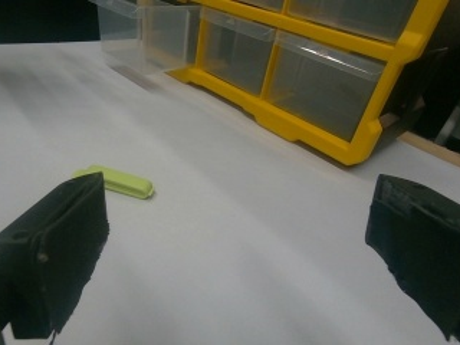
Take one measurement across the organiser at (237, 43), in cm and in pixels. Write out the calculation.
True size ≈ 7.7 cm
Edge pixels: (222, 78), (241, 19)
Apparent size = sqrt((241 - 222)^2 + (78 - 19)^2) = 62 px
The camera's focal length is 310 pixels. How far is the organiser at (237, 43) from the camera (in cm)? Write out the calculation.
Distance from the camera = focal length * true size / apparent size = 310 * 7.7 / 62 = 38.5 cm
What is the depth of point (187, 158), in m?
0.298
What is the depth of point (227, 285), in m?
0.188
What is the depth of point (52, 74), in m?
0.425
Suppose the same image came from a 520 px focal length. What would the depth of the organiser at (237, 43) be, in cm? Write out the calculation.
Distance from the camera = focal length * true size / apparent size = 520 * 7.7 / 62 = 64.6 cm
